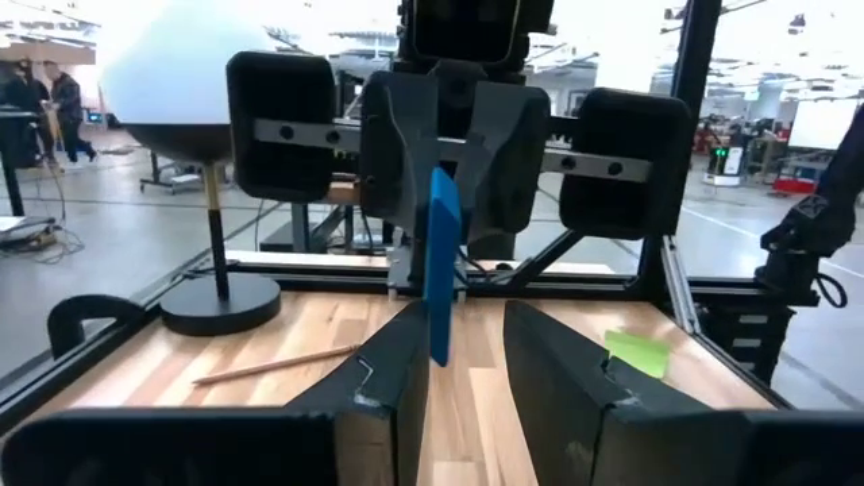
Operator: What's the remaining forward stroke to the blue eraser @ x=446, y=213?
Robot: 12 mm.
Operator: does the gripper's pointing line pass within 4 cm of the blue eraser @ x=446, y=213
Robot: Yes.
